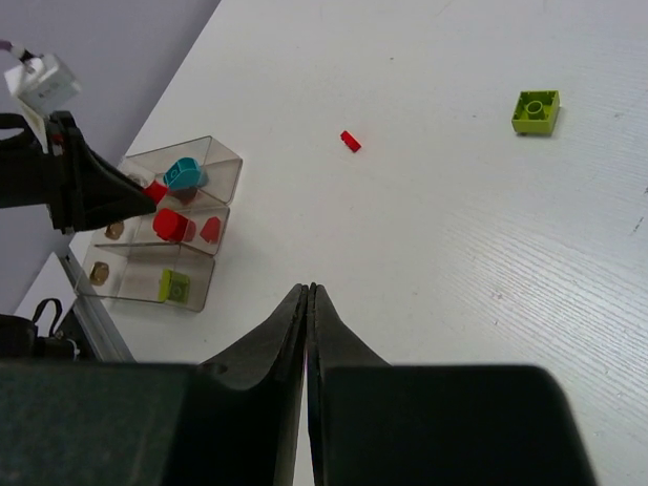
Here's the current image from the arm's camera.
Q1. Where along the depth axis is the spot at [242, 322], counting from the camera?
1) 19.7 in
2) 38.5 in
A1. 1)

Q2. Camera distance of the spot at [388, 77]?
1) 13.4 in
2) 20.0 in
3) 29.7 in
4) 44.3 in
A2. 2)

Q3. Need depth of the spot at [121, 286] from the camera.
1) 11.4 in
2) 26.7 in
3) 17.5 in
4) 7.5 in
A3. 2)

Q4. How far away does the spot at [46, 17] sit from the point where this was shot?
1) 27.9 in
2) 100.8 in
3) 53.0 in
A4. 1)

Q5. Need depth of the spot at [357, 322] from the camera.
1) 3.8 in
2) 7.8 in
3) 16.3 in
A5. 3)

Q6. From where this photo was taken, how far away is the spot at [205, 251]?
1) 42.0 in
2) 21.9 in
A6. 2)

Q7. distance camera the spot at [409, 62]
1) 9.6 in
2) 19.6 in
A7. 2)

